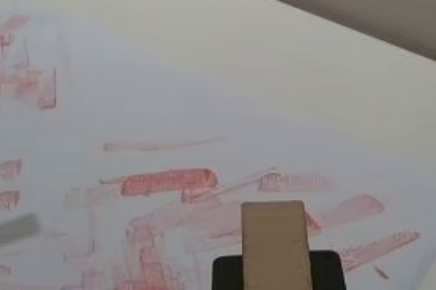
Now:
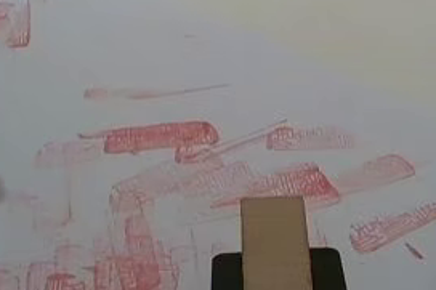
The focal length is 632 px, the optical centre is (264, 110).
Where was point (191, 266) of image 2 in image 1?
[195, 286]
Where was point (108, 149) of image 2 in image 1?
[124, 192]
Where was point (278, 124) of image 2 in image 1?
[267, 169]
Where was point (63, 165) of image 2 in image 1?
[87, 206]
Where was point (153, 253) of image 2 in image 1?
[163, 277]
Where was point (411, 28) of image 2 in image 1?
[382, 86]
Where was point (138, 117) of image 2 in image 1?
[149, 166]
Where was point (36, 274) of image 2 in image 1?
out of view
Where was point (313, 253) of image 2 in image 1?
on the gripper
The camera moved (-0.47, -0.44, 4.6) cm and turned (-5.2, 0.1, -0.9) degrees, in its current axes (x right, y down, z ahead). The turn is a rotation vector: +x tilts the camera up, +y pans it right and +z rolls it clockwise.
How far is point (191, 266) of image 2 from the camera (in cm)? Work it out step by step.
Match in image 1: (195, 286)
Lens distortion: small
Corrected for the turn = (195, 286) rotated by (5.2, -0.1, 0.9) degrees = (193, 225)
Shift in y = 225 - 266 = -41 px
Pixels from centre = 225 - 110 = 115 px
Depth = (focal length * move down - pixels from centre * move ahead) / shift = (632 * (-0.44) - 115 * 4.6) / (-41) = (-278.08 - 529) / (-41) = -807.08 / (-41) = 19.7 cm
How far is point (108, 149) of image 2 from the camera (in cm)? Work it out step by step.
Match in image 1: (124, 192)
Lens distortion: small
Corrected for the turn = (124, 192) rotated by (5.2, -0.1, 0.9) degrees = (123, 132)
Shift in y = 132 - 149 = -17 px
Pixels from centre = 132 - 110 = 22 px
Depth = (focal length * move down - pixels from centre * move ahead) / shift = (632 * (-0.44) - 22 * 4.6) / (-17) = (-278.08 - 101.2) / (-17) = -379.28 / (-17) = 22.3 cm
